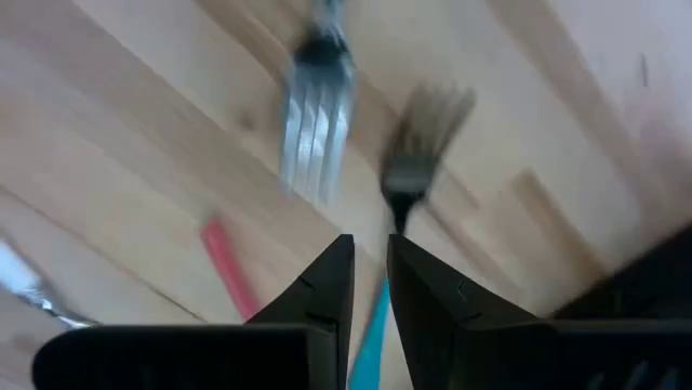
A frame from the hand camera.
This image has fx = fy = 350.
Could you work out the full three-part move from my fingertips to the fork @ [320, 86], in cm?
2.0 centimeters to the left, 4.6 centimeters up, 5.4 centimeters forward.
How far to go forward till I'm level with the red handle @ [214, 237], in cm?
Approx. 5.8 centimeters.
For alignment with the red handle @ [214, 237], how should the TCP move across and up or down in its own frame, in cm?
7.4 centimeters to the left, 2.5 centimeters down.
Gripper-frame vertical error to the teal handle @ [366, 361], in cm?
11.2 centimeters down.
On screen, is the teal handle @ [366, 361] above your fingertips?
No.
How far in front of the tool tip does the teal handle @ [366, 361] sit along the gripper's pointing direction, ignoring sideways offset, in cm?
Approx. 6.6 centimeters.
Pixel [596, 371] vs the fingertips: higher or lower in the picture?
Lower.
